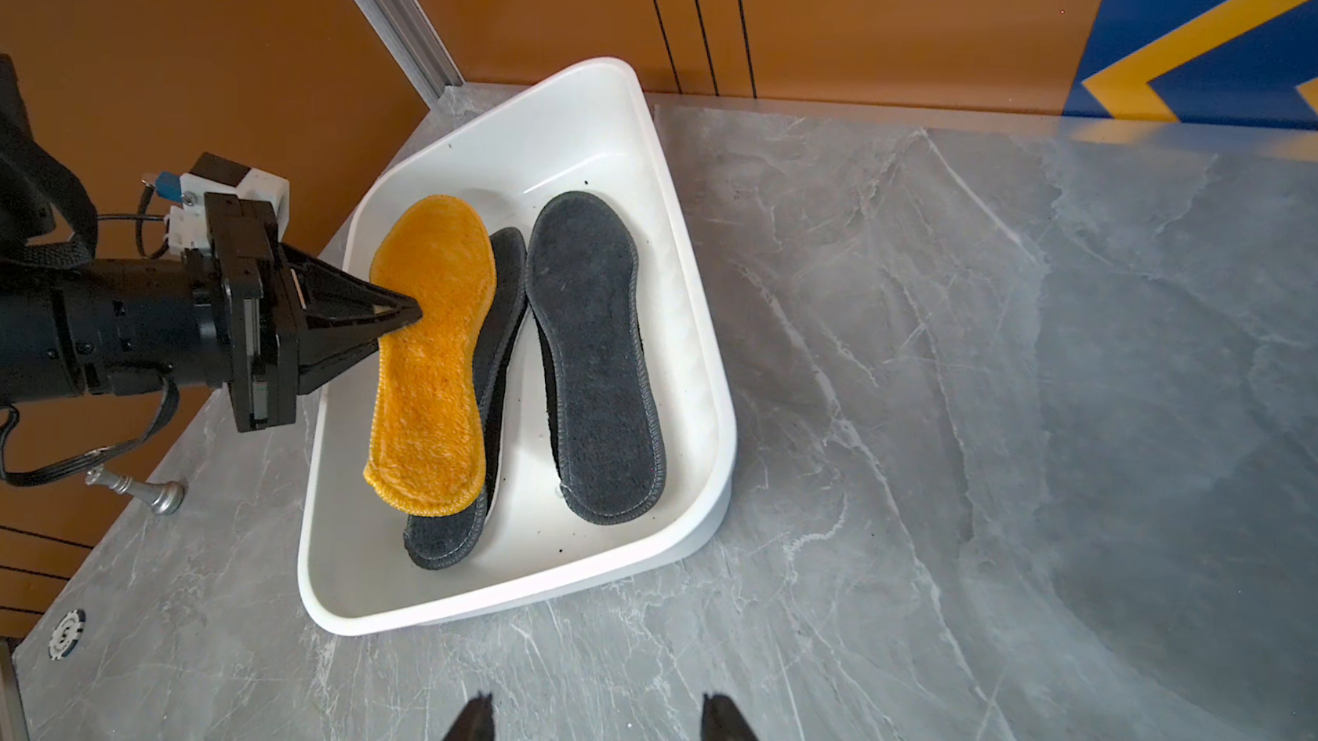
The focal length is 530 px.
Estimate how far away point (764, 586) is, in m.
0.26
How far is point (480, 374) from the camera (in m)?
0.37
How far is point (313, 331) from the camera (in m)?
0.26
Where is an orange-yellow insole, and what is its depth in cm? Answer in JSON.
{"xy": [427, 463], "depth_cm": 27.8}
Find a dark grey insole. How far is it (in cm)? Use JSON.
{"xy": [584, 256], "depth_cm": 37.7}
